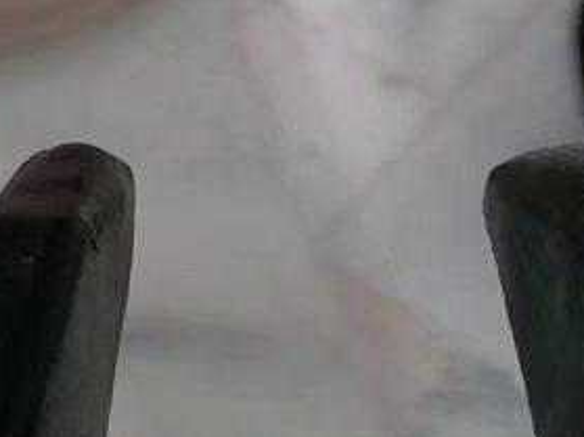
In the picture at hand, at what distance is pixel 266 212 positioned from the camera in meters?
0.652

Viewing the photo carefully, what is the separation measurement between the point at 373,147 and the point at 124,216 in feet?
1.772

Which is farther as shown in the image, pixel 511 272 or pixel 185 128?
pixel 185 128

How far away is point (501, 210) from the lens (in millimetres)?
100

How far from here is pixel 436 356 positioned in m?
0.653

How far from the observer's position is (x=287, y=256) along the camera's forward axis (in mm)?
656

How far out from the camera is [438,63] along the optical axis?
60.9cm

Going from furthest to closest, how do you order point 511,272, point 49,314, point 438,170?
point 438,170 > point 511,272 > point 49,314

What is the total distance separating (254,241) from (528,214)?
570mm

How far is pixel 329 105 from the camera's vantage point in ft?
2.057

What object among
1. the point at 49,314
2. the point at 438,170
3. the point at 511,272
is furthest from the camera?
the point at 438,170

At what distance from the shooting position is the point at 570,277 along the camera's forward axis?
0.080 metres

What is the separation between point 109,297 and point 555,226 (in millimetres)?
46

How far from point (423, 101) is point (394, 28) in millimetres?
57

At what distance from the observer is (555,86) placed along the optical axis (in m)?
0.600

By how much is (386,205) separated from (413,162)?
1.52 inches

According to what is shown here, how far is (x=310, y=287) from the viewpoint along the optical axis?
0.658m

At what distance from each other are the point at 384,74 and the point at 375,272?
5.89 inches

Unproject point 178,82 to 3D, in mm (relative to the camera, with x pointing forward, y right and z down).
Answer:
(644, -87, -106)

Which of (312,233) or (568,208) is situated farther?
(312,233)

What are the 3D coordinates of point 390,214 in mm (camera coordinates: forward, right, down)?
(637, 73, -5)

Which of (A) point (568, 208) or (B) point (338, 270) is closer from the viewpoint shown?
(A) point (568, 208)

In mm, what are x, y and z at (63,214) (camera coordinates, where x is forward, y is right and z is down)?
(76, -21, 0)
